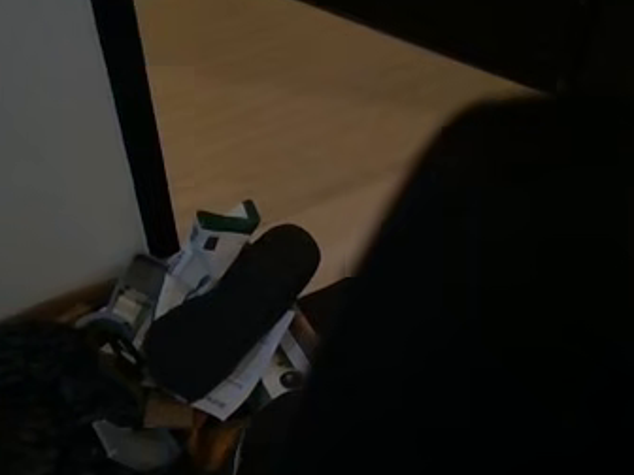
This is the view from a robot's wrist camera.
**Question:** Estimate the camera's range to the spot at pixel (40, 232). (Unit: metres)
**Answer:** 0.690 metres

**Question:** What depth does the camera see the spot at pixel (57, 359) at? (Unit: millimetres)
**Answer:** 669 millimetres

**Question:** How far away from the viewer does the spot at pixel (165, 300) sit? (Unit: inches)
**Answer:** 29.5 inches

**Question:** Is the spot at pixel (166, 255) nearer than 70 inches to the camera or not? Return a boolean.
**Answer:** True

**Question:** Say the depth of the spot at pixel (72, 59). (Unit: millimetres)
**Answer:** 591 millimetres

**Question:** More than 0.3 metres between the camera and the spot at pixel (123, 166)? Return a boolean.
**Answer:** True

